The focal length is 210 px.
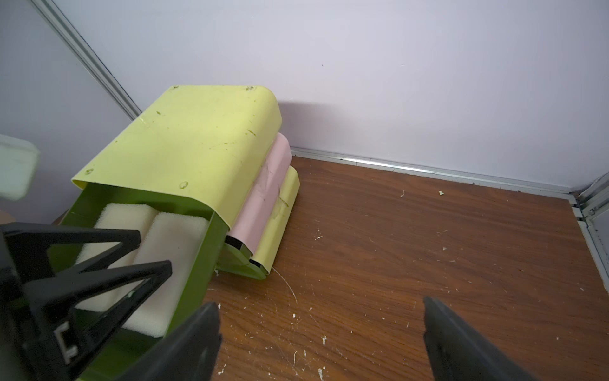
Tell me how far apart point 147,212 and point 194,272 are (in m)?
0.115

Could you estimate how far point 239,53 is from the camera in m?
0.416

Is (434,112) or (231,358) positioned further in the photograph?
(434,112)

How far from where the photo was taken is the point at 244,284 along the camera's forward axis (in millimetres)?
391

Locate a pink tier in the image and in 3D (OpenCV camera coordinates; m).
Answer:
(273,184), at (-0.068, -0.010, 0.364)

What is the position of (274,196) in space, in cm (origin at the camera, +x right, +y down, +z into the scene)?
(-6.8, 1.0, 37.0)

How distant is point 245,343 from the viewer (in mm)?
333

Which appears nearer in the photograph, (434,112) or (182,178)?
(182,178)

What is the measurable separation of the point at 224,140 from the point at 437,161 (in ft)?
1.343

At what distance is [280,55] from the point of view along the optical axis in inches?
15.30

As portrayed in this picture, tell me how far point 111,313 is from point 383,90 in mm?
432

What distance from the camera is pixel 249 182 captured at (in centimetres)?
29.1

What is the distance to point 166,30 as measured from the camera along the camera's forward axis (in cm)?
43.6

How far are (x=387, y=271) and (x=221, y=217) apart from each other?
0.968ft

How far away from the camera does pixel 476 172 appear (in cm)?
43.4

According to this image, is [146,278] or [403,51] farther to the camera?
[403,51]

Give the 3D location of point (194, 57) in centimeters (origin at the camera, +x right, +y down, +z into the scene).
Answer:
(-25.8, -26.8, 45.9)

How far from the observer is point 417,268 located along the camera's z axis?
382 millimetres
